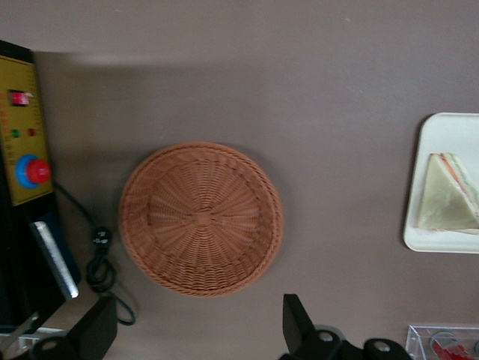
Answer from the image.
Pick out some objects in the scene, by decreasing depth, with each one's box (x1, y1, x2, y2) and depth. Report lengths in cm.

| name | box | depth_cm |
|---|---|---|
| brown wicker basket | [120, 142, 283, 297] | 56.0 |
| white rectangular plate | [403, 113, 479, 254] | 52.2 |
| black yellow control box | [0, 41, 76, 332] | 49.6 |

